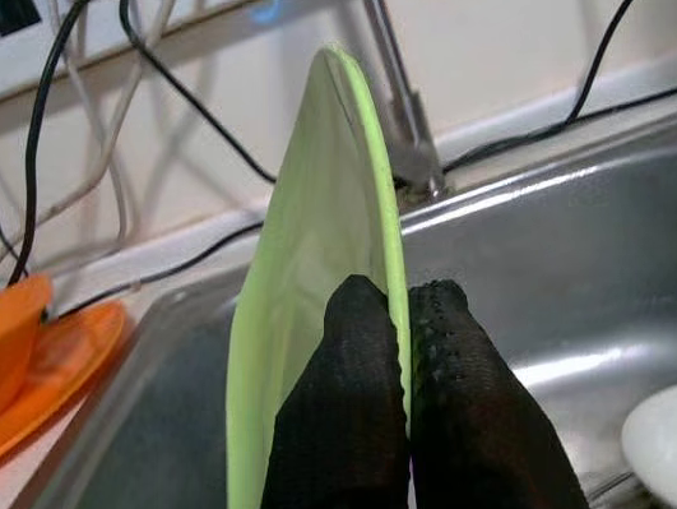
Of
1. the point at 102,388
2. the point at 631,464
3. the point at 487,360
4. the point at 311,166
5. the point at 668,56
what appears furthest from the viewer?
the point at 668,56

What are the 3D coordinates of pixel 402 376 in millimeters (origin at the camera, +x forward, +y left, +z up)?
(73, -9, -18)

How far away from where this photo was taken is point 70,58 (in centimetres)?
41.6

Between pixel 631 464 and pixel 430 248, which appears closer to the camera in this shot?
pixel 631 464

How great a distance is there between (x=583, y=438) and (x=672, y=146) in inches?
9.10

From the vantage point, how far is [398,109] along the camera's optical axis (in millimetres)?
419

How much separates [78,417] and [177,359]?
0.244 feet

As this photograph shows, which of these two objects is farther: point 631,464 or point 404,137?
point 404,137

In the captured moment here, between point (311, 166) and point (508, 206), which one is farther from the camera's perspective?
point (508, 206)

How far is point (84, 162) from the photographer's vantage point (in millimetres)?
487

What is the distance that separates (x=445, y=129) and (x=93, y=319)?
359mm

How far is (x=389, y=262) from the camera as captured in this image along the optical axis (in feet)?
0.270

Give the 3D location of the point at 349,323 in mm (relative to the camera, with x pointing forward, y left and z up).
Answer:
(74, -2, -10)

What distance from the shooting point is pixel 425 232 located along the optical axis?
0.411 m

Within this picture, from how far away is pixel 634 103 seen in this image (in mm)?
454

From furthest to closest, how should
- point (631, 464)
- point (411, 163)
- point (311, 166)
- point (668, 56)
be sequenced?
point (668, 56)
point (411, 163)
point (631, 464)
point (311, 166)

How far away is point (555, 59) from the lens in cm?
46.1

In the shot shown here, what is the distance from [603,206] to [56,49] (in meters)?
0.440

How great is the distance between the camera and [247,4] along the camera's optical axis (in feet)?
1.438

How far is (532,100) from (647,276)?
0.193 m

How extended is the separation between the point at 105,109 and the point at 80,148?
0.047 metres

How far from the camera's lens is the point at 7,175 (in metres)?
0.487

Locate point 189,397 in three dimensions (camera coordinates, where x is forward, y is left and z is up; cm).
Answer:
(36.7, 10.7, -10.2)
